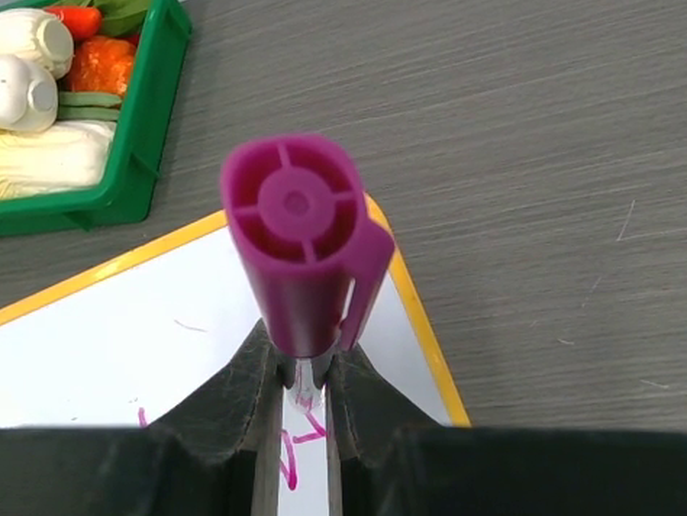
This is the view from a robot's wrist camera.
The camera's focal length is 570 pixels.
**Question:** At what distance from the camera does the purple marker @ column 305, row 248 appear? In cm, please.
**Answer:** 5.7

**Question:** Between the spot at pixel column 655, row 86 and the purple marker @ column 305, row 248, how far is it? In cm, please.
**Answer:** 38.0

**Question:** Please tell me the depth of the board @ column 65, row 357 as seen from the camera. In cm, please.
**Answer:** 20.7

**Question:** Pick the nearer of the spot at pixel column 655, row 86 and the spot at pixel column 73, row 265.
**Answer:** spot at pixel column 655, row 86

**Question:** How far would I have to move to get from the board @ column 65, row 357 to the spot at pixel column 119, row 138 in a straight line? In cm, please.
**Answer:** 24.7

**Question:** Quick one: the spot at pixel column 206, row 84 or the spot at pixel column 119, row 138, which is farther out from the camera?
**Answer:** spot at pixel column 206, row 84

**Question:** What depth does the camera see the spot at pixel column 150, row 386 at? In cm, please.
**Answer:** 20.5

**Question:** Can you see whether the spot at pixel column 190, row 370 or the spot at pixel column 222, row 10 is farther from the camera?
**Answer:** spot at pixel column 222, row 10

